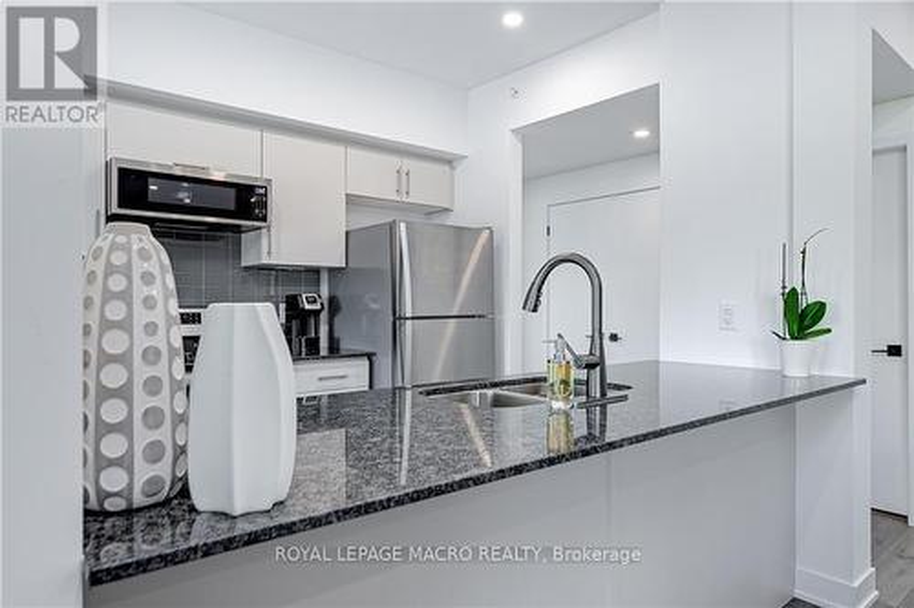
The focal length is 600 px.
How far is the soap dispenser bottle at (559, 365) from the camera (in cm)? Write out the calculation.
Edge pixels: (560, 335), (560, 402)
Real size ≈ 16.9 cm
Size in pixels = 402 - 335 = 67 px
Depth = focal length * real size / size in pixels = 600 * 16.9 / 67 = 151.3 cm
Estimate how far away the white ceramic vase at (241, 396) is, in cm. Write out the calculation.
Edge pixels: (246, 302), (240, 515)
Real size ≈ 25.6 cm
Size in pixels = sqrt((246 - 240)^2 + (515 - 302)^2) = 213 px
Depth = focal length * real size / size in pixels = 600 * 25.6 / 213 = 72.1 cm
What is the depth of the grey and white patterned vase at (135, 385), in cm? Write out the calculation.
Edge pixels: (135, 222), (135, 509)
Real size ≈ 34.2 cm
Size in pixels = 509 - 222 = 287 px
Depth = focal length * real size / size in pixels = 600 * 34.2 / 287 = 71.5 cm
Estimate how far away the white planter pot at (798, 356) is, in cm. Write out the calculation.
Edge pixels: (798, 340), (798, 377)
Real size ≈ 13.3 cm
Size in pixels = 377 - 340 = 37 px
Depth = focal length * real size / size in pixels = 600 * 13.3 / 37 = 215.7 cm
